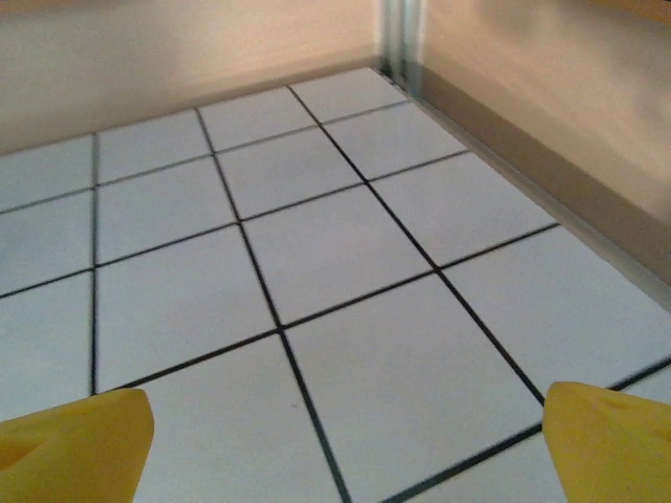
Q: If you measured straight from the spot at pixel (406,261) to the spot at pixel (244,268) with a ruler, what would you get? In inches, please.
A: 4.1 in
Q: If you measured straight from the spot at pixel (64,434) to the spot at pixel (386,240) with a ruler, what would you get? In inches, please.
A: 8.8 in
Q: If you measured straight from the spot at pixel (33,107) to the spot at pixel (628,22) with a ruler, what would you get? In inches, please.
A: 19.5 in
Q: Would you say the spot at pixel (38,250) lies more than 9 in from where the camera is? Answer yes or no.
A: yes
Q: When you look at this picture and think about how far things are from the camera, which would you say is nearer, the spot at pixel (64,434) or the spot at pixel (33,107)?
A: the spot at pixel (64,434)
